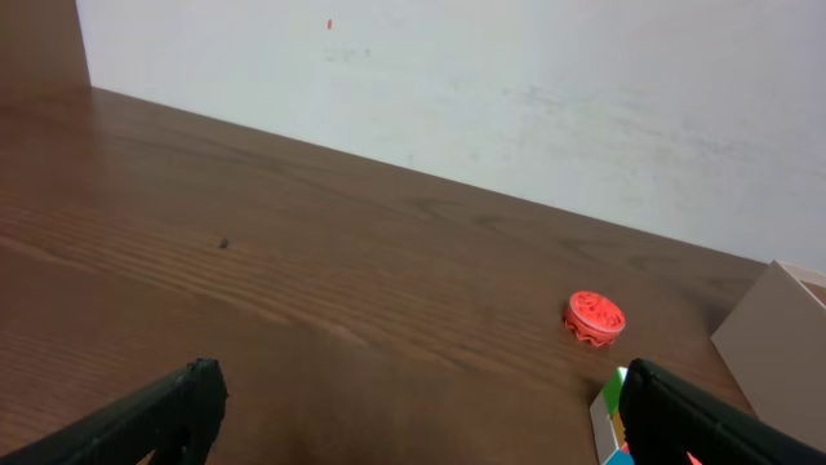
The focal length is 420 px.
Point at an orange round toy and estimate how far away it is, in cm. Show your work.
Pixel: (595, 318)
Endpoints: (567, 309), (622, 329)
Apparent size = √((622 - 567)² + (329 - 309)²) = 59 px
Physical size ≈ 5.0 cm
Depth = focal length · physical size / apparent size = 420 · 5.0 / 59 = 35.6 cm
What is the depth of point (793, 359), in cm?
32.9
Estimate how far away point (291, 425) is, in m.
0.257
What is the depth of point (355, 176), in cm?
56.1
